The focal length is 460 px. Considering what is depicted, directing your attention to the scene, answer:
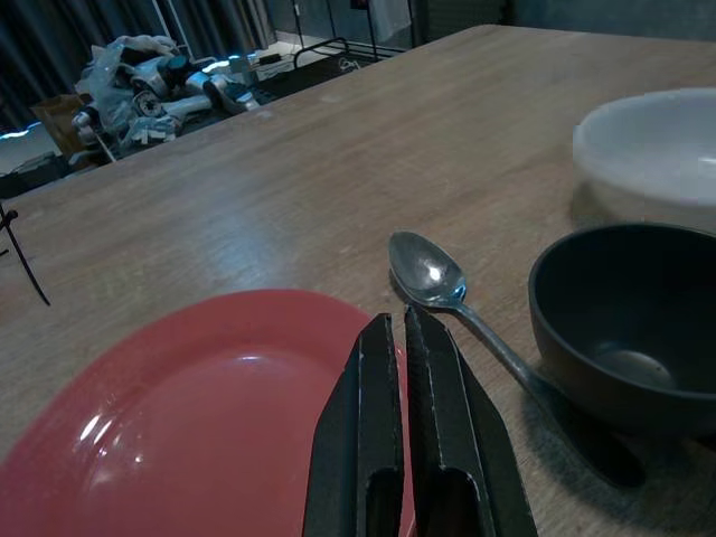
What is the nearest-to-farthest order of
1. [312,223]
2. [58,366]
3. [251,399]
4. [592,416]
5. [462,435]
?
1. [462,435]
2. [592,416]
3. [251,399]
4. [58,366]
5. [312,223]

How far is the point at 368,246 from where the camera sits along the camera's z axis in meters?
0.326

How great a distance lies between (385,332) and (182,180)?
1.467 ft

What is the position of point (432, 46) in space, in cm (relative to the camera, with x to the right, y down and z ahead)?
(10.6, -35.5, 71.1)

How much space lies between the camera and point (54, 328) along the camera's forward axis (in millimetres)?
323

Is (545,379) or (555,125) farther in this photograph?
(555,125)

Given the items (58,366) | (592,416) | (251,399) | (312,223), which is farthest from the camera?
(312,223)

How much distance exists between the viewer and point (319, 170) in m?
0.441

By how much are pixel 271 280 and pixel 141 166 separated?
32.5 centimetres

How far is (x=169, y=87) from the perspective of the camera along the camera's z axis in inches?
59.69

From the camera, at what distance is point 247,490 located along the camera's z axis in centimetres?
19.8

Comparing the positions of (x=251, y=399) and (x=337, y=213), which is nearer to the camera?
(x=251, y=399)

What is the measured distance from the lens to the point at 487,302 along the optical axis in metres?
0.263

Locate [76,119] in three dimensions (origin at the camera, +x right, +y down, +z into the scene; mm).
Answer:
(-970, -523, 1534)

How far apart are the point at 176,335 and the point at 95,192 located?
0.319m

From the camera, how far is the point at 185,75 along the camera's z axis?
1.515 m

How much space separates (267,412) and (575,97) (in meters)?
0.428

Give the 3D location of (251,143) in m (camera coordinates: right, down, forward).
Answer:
(-0.131, -0.150, 0.528)

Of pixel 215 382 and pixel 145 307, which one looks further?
pixel 145 307

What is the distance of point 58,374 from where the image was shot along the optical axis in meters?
0.284

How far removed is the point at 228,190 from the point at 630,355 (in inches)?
14.31

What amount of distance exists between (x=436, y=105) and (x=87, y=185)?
40.7 centimetres

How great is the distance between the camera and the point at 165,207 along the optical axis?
44.1 centimetres
